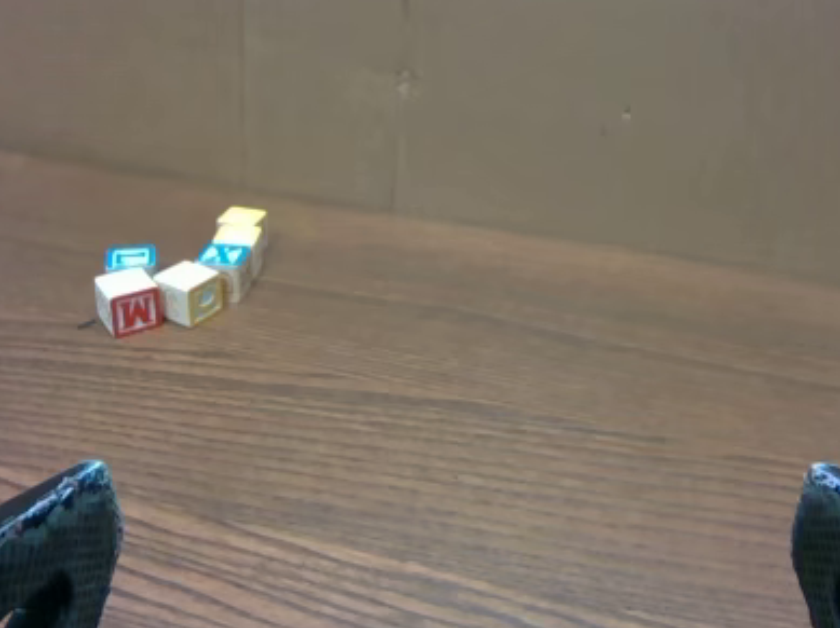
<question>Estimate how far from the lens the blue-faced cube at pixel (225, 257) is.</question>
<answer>Relative to the camera, the blue-faced cube at pixel (225, 257) sits at a depth of 47.9 centimeters.</answer>
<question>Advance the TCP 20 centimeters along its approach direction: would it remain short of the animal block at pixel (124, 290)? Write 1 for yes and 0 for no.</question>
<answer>1</answer>
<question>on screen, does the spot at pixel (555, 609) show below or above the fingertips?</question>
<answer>In the image, the spot at pixel (555, 609) is below the fingertips.</answer>
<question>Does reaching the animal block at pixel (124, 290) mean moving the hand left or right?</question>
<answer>Aligning the TCP with the animal block at pixel (124, 290) requires a shift to the left.</answer>
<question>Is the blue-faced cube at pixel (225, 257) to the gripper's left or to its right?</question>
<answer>The lateral correction needed for the blue-faced cube at pixel (225, 257) is to the left.</answer>
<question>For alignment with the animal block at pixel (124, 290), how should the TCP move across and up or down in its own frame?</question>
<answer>The sideways and vertical offset from the gripper's axis to the animal block at pixel (124, 290) is 20.4 centimeters to the left and 13.3 centimeters down.</answer>
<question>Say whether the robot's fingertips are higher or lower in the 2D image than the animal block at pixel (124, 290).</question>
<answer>The robot's fingertips are lower in the 2D image.</answer>
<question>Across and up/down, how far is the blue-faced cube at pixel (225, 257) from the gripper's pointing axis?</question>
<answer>To line the gripper up with the blue-faced cube at pixel (225, 257) in its own frame, it should move 15.7 centimeters to the left and 13.6 centimeters down.</answer>
